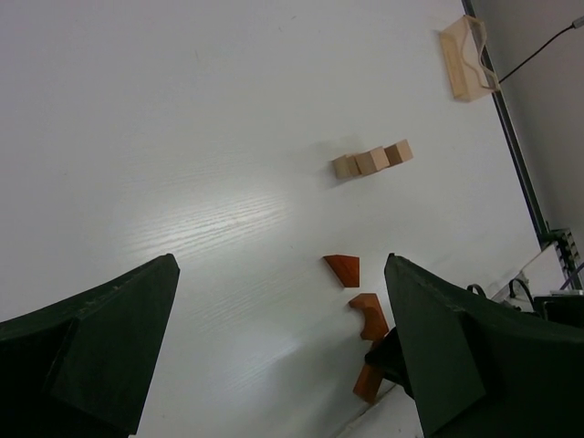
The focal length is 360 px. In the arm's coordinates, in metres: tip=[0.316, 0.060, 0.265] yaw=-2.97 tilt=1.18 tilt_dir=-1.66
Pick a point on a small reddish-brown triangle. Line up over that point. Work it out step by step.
Small reddish-brown triangle: at (345, 265)
Where the gripper would land: (155, 290)
Offset right in the picture ≈ 0.239 m
Offset up in the picture ≈ 0.036 m
Picture right, in the arm's axes = (cos(yaw), sin(yaw)) = (cos(-2.97), sin(-2.97)) = (-0.985, -0.171)
Picture up, in the arm's axes = (-sin(yaw), cos(yaw)) = (0.171, -0.985)
Move = offset right × picture right + offset up × picture up = 0.239 × (-0.985, -0.171) + 0.036 × (0.171, -0.985) = (-0.229, -0.076) m
New position = tip + move = (0.316, 0.060) + (-0.229, -0.076) = (0.087, -0.016) m
Length of the move = √((-0.229)² + (-0.076)²) = 0.241 m
Lined up already (within 0.02 m)? 0.241 ≥ 0.02, so no
